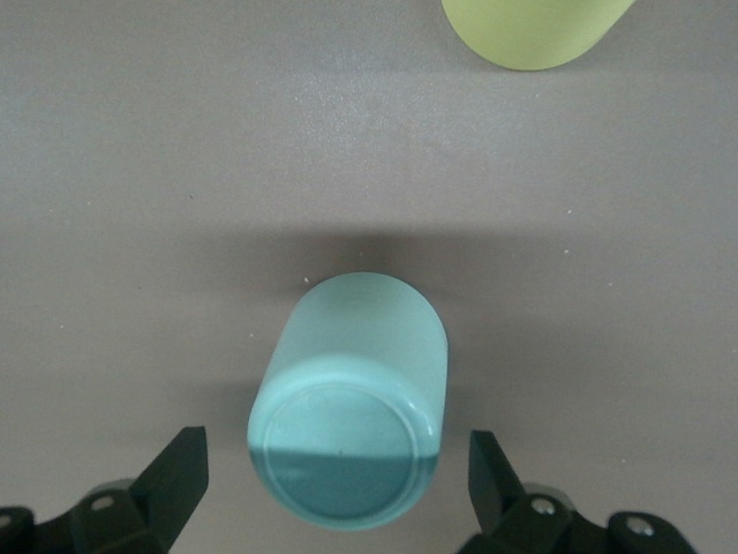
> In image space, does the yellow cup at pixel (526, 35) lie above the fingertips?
yes
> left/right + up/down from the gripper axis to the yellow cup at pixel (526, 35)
6.5 centimeters right, then 14.5 centimeters up
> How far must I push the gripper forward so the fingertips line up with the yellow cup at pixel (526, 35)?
0.6 centimeters
